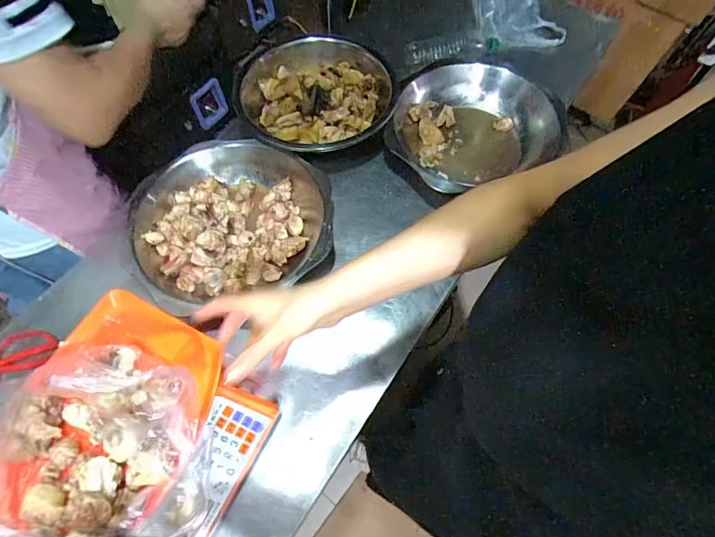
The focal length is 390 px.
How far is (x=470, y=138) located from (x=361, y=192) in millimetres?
282

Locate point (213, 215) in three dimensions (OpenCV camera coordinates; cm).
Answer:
(-26.7, -9.8, 71.8)

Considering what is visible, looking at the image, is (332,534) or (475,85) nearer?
(475,85)

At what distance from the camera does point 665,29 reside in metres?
1.443

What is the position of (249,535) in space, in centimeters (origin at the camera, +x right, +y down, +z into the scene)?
(-14.8, 36.8, 53.3)

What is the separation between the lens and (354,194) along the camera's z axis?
79.2 centimetres

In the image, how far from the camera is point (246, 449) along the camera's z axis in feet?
1.798

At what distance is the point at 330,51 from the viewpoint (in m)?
0.886

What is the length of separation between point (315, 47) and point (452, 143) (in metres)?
0.381

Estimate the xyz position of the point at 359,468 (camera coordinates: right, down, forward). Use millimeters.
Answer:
(5, 693, 1341)

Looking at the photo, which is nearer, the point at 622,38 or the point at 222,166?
the point at 222,166

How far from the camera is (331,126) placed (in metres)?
0.783

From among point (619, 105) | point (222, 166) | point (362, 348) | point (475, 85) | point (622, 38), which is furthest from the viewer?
point (619, 105)

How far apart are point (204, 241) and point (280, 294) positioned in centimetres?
35.8

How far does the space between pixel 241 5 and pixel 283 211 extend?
5.160 feet

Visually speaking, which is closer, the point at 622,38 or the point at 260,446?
the point at 260,446

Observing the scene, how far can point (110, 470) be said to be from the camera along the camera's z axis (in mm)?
434

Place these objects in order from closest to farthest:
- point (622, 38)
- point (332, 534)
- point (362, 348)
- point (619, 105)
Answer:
point (362, 348), point (332, 534), point (622, 38), point (619, 105)

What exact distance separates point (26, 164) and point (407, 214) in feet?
2.069

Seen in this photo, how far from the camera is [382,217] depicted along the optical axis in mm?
767

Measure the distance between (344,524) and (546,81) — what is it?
1487mm

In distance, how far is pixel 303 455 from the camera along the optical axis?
573mm

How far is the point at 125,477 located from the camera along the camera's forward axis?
442mm
